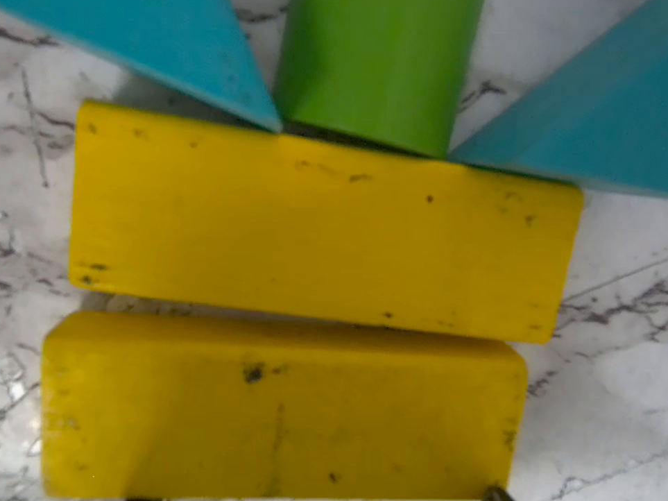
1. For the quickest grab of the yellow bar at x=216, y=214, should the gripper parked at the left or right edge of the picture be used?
Left.
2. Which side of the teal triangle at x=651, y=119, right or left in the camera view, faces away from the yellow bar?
Right.
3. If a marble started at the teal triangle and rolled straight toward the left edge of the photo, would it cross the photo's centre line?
Yes.
